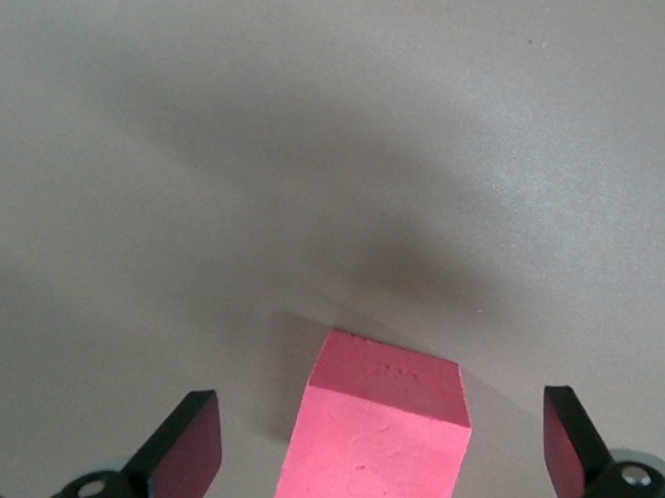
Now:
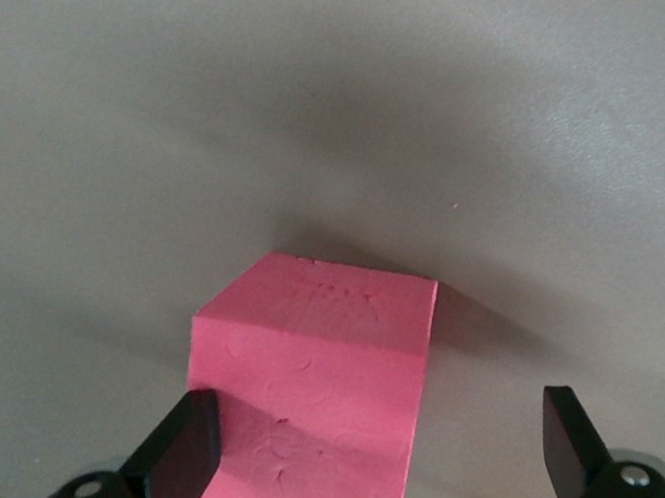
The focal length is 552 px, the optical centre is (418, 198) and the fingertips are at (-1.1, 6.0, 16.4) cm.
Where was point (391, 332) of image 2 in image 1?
[443, 407]
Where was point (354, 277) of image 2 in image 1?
[400, 357]
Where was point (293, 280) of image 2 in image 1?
[359, 357]
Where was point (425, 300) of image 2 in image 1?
[456, 381]
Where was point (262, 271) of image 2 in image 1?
[334, 348]
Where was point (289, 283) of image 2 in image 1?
[357, 360]
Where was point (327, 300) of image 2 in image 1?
[389, 376]
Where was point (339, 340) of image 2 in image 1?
[411, 411]
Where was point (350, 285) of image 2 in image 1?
[400, 365]
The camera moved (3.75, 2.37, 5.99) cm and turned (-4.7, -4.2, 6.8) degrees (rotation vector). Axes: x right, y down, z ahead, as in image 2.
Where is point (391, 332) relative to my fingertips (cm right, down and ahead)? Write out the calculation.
In image 1: (443, 407)
Lens distortion: small
Without the rotation = (443, 407) rotated by (4.7, 4.2, -6.8) degrees = (504, 351)
Parallax in x = 504 - 391 = 113 px
Pixels from centre = 504 - 418 = 86 px
Depth = (focal length * move right - pixels from centre * move ahead) / parallax = (552 * 3.75 - 86 * 5.99) / 113 = (2070 - 515.14) / 113 = 1554.86 / 113 = 13.8 cm
Right of the camera = (x - centre x) * depth / focal length = (391 - 418) * 13.8 / 552 = -0.7 cm
Down from the camera = (y - centre y) * depth / focal length = (332 - 198) * 13.8 / 552 = 3.4 cm
Offset = (right, down, depth) - fingertips = (-0.7, 3.4, 13.8) - (-1.1, 6.0, 16.4) = (0.4, -2.6, -2.6) cm
Is that point where the fingertips would close? no
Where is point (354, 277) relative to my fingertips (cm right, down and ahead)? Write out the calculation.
In image 1: (400, 357)
Lens distortion: small
Without the rotation = (400, 357) rotated by (4.7, 4.2, -6.8) degrees = (456, 308)
Parallax in x = 456 - 354 = 102 px
Pixels from centre = 456 - 418 = 38 px
Depth = (focal length * move right - pixels from centre * move ahead) / parallax = (552 * 3.75 - 38 * 5.99) / 102 = (2070 - 227.62) / 102 = 1842.38 / 102 = 18.1 cm
Right of the camera = (x - centre x) * depth / focal length = (354 - 418) * 18.1 / 552 = -2.1 cm
Down from the camera = (y - centre y) * depth / focal length = (277 - 198) * 18.1 / 552 = 2.6 cm
Offset = (right, down, depth) - fingertips = (-2.1, 2.6, 18.1) - (-1.1, 6.0, 16.4) = (-1.0, -3.4, 1.7) cm
Is that point where the fingertips would close? no
